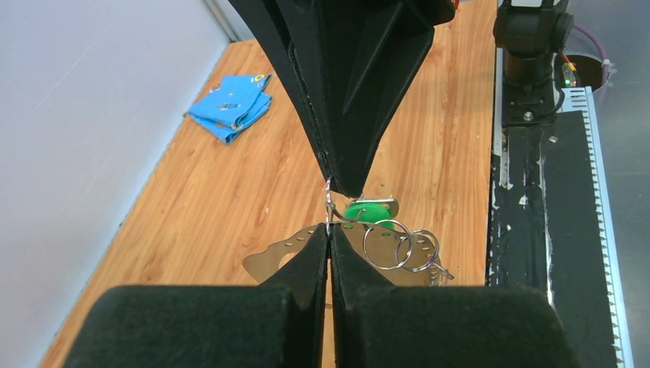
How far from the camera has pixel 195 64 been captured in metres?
0.90

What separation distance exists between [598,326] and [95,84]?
0.90 m

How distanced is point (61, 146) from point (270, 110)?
403mm

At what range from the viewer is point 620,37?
1.696 ft

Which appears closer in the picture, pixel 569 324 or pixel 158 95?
pixel 569 324

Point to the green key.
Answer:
(368, 210)

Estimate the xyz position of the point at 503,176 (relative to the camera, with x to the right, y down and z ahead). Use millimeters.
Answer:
(245, -15, 468)

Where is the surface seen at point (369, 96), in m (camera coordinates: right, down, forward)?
(0.016, -0.038, 0.138)

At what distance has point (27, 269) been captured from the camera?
0.58m

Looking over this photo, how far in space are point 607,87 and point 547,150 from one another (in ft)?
0.47

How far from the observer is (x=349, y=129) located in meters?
0.13

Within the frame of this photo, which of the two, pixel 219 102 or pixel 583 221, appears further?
pixel 219 102

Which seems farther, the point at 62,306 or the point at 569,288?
the point at 62,306

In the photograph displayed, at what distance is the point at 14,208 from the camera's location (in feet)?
1.85

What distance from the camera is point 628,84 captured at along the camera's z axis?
18.52 inches

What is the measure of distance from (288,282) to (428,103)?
559 millimetres

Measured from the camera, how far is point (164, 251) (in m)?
0.62

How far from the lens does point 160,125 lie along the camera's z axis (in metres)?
0.81
